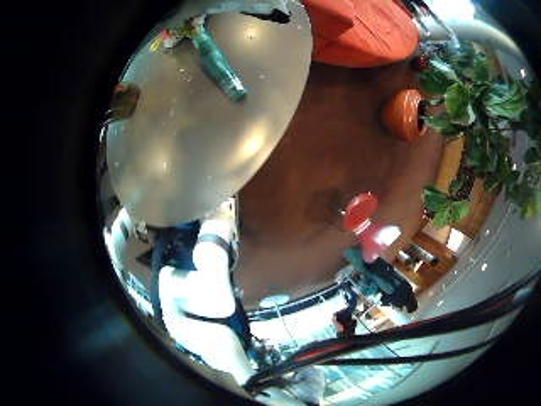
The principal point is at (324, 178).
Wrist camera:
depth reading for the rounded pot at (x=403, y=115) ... 1.12 m
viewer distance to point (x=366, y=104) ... 1.31 m
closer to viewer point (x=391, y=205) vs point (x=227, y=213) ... point (x=227, y=213)
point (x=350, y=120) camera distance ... 1.29 m
